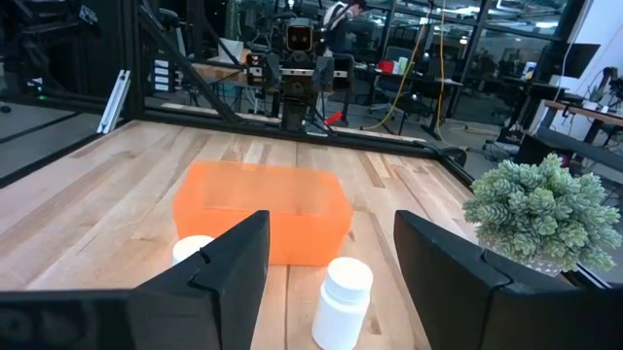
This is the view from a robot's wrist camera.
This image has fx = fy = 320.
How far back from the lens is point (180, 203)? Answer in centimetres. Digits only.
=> 30.4
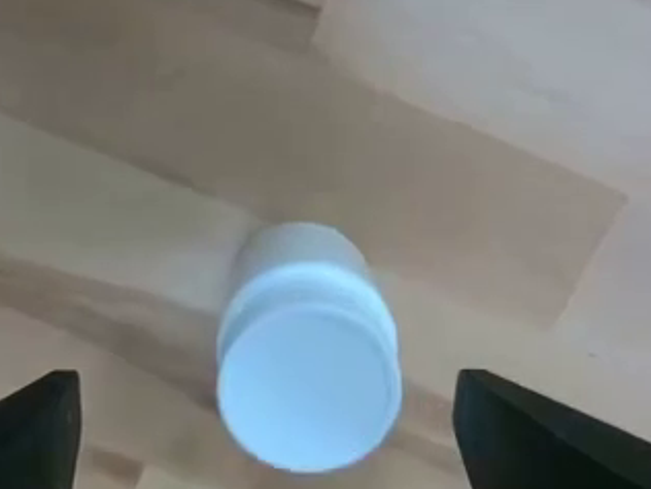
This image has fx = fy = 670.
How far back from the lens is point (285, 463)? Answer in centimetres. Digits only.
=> 13.1
